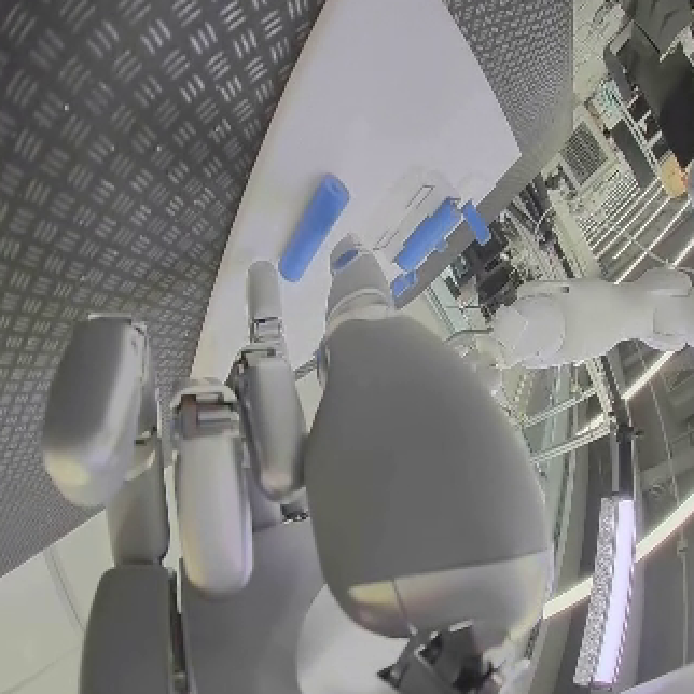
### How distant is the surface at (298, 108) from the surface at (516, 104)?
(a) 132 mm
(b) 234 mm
(b) 234 mm

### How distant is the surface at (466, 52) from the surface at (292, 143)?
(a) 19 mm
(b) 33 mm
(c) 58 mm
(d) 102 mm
(d) 102 mm

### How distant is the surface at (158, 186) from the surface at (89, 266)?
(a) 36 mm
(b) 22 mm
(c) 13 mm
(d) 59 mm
(a) 36 mm

